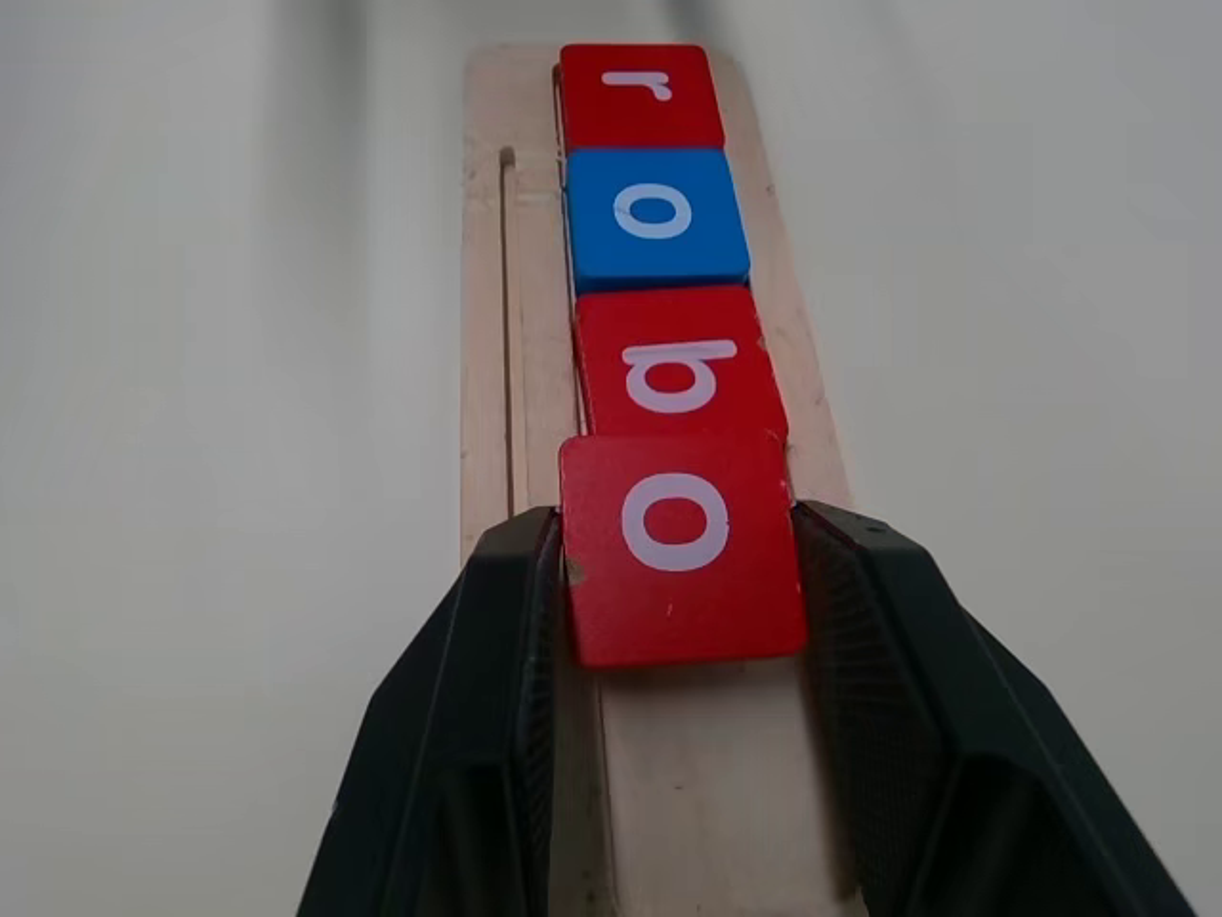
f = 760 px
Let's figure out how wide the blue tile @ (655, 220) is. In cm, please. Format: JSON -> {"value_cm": 3.1}
